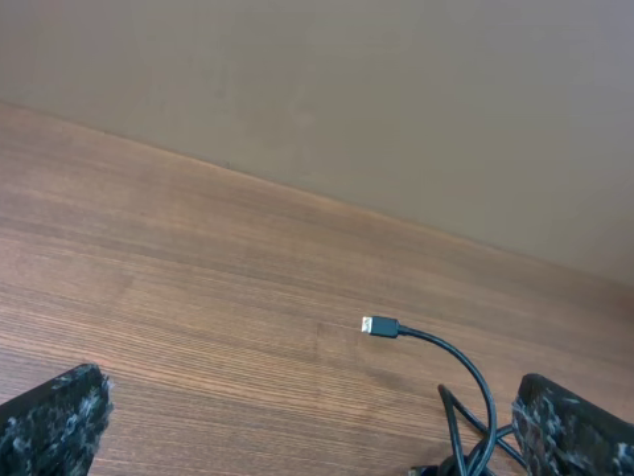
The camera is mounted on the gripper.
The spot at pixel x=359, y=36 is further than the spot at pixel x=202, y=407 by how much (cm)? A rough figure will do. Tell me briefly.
Just about 26 cm.
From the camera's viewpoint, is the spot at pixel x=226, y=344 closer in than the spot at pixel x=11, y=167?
Yes.
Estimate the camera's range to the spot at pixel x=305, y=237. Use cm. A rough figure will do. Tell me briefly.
51 cm or so.
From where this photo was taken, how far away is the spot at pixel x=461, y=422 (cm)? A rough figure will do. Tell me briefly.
34 cm.
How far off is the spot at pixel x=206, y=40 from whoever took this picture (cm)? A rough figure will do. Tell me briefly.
Maybe 53 cm.
